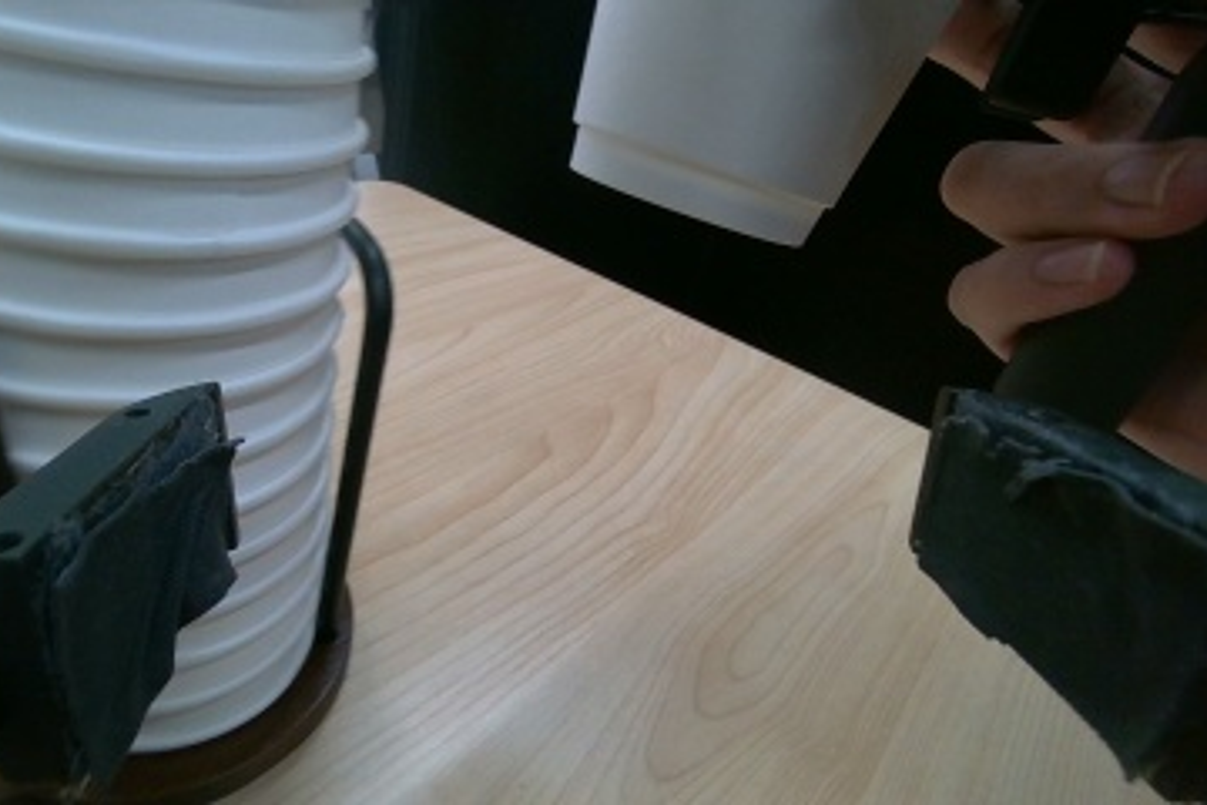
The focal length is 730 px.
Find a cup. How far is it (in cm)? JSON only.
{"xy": [739, 92], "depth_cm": 13.5}
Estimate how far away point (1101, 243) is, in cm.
13.6
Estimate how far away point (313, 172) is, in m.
0.127
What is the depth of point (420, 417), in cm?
34.0
